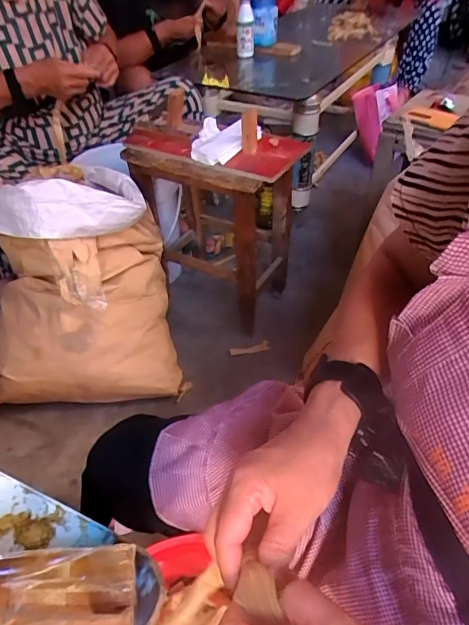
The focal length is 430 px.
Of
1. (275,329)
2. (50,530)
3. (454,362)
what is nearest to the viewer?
(454,362)

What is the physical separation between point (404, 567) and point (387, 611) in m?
0.039

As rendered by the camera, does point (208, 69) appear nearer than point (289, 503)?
No

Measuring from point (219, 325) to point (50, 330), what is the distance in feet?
1.410

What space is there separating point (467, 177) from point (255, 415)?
284 mm

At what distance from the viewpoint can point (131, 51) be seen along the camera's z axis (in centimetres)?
137.7

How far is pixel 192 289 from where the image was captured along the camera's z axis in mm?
1310

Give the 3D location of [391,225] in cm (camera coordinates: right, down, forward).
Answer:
(29.7, -16.4, 83.0)

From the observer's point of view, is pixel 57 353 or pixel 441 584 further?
pixel 57 353

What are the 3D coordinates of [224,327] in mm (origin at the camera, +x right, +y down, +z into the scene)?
(-28, 43, 1146)

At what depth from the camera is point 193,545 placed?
0.451 metres

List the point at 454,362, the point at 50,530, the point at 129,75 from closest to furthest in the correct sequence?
the point at 454,362 < the point at 50,530 < the point at 129,75

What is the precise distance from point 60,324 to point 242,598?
0.730 m

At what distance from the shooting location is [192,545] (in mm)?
451

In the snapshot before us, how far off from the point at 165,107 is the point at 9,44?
0.428 meters

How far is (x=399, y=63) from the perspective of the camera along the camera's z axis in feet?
6.474

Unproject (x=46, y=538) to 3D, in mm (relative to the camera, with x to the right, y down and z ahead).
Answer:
(-144, 173, 319)

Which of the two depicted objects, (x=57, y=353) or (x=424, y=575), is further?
(x=57, y=353)

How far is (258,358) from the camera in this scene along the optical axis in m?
1.108

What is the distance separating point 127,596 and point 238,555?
0.260 ft

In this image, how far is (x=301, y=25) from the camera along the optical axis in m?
1.905

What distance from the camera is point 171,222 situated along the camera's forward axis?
1.177 m

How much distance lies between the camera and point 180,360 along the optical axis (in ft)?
3.522
